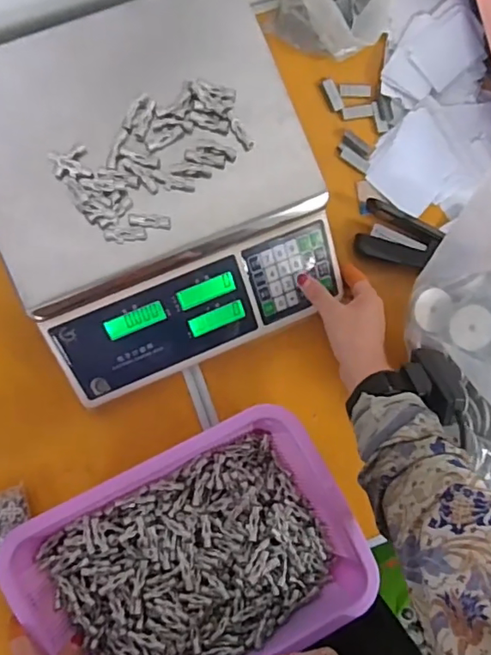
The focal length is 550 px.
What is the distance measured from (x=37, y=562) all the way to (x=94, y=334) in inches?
8.65

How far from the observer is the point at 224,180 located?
502mm

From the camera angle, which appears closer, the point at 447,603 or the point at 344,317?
the point at 447,603

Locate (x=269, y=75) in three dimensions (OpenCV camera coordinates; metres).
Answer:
(0.023, -0.226, 0.514)

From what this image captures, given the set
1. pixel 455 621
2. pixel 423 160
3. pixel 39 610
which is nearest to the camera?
pixel 455 621

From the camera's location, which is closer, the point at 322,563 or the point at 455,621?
the point at 455,621

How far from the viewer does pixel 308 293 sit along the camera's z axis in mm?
544

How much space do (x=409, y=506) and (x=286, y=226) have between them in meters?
0.277

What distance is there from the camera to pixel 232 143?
1.649ft

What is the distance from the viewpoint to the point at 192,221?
0.496 m

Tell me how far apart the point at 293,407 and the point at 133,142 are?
314mm

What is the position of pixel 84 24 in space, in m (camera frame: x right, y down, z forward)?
(-0.136, -0.256, 0.496)

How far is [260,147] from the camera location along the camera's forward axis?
0.507 metres

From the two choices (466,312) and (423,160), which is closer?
(466,312)

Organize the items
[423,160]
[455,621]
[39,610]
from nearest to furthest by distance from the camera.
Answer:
[455,621], [39,610], [423,160]

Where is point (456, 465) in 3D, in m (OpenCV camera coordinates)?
(0.158, 0.104, 0.393)

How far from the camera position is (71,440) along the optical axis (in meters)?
0.558

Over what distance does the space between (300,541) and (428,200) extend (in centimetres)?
39.6

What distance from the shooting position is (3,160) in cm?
47.8

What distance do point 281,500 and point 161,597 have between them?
14.5 cm

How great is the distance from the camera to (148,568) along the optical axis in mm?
508

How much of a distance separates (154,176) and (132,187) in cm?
2.1

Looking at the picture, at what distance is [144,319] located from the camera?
0.526 meters
